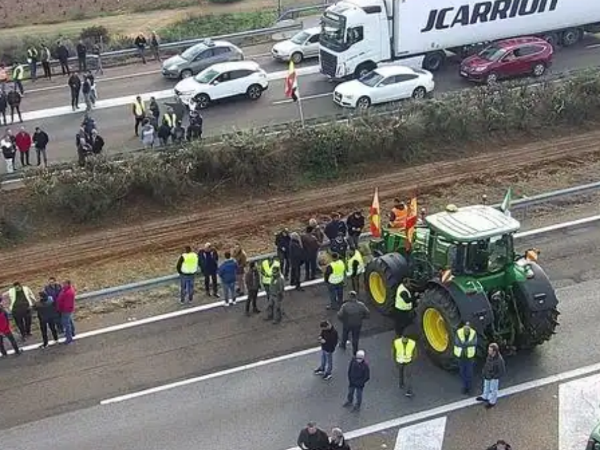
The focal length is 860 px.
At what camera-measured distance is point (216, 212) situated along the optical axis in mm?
21176

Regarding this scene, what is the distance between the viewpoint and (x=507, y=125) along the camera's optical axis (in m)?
25.3

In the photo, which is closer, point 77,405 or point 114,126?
point 77,405

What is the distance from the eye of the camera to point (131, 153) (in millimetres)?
22060

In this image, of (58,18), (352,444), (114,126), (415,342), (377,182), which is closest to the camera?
(352,444)

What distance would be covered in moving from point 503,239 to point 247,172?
8.93 m

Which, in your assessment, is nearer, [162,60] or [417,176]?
[417,176]

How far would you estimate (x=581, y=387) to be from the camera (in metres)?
14.5

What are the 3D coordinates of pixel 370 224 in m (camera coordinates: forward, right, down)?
(19.67, 1.57, -0.01)

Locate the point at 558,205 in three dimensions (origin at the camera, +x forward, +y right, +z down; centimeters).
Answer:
(2120, 616, -46)

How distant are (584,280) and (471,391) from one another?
4868 mm

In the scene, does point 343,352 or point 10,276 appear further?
point 10,276

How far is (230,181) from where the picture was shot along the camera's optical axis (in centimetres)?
2203

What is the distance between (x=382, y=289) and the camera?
16.2 meters

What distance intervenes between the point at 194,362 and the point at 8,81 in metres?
19.4

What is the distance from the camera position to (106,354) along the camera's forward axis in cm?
1534

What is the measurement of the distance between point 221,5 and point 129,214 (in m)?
24.9

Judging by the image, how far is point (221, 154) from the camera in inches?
860

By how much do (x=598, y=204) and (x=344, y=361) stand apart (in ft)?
30.2

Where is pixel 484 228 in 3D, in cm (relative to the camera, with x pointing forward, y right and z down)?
(1448, 302, 6)

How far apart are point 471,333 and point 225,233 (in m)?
7.96

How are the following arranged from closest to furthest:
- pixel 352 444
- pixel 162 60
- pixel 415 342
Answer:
1. pixel 352 444
2. pixel 415 342
3. pixel 162 60

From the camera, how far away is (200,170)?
21.8 metres
